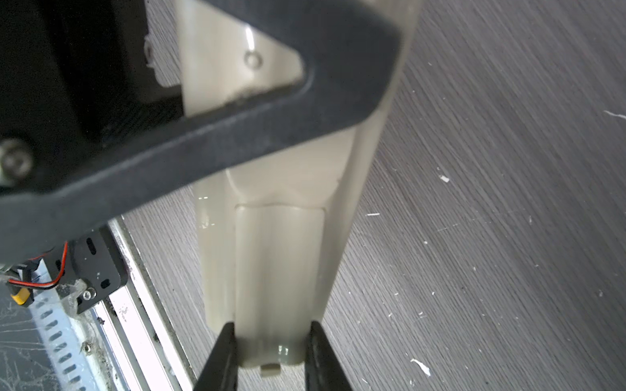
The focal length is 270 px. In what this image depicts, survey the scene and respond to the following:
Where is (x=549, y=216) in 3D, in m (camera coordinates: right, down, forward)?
(0.163, 0.013, 0.221)

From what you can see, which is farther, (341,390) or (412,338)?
(412,338)

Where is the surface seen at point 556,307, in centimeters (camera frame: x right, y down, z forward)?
(16.7, 7.3, 22.4)

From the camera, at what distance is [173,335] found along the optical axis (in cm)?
23.9

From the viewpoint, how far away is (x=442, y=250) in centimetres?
22.5

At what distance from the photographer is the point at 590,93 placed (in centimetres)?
21.6

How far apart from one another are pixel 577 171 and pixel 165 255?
0.325 m

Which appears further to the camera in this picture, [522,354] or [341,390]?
[522,354]

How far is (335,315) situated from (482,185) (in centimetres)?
14.5

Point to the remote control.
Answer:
(278, 187)

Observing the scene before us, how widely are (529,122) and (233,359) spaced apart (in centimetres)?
24.4

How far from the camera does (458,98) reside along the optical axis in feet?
0.720

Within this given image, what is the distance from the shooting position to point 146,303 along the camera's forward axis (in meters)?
0.237

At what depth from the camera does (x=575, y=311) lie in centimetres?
22.4

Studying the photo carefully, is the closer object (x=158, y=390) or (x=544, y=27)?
(x=544, y=27)

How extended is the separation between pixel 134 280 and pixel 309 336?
22.6 cm

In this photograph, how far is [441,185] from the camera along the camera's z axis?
8.77 inches

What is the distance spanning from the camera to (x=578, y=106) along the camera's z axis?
217mm
